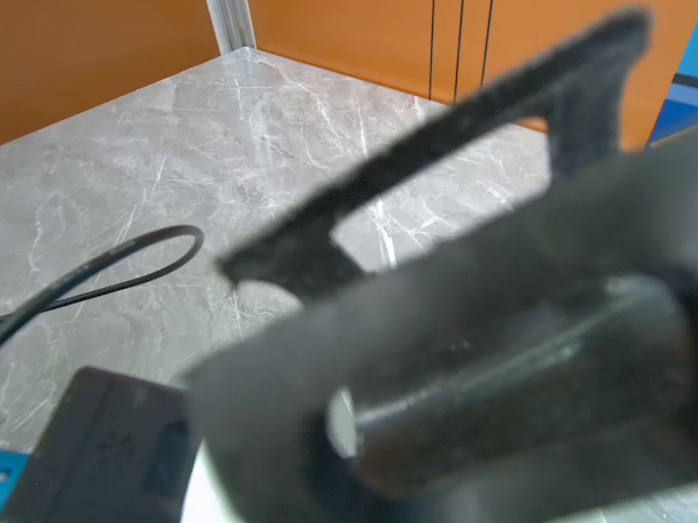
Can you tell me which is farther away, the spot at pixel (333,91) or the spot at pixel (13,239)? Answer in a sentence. From the camera's viewpoint, the farther of the spot at pixel (333,91) and the spot at pixel (13,239) is the spot at pixel (333,91).
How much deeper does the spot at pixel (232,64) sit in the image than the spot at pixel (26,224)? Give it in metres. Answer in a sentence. The front-to-back separation from the spot at pixel (26,224) back to the spot at pixel (232,64) is 0.221 meters.
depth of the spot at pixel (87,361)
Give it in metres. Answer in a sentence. The spot at pixel (87,361) lies at roughly 0.298 meters from the camera.
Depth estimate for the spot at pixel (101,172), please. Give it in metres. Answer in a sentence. From the lens, the spot at pixel (101,172) is about 0.446 meters away.
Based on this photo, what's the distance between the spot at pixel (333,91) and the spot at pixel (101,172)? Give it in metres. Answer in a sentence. The Euclidean distance from the spot at pixel (333,91) to the spot at pixel (101,172) measures 0.266 meters.
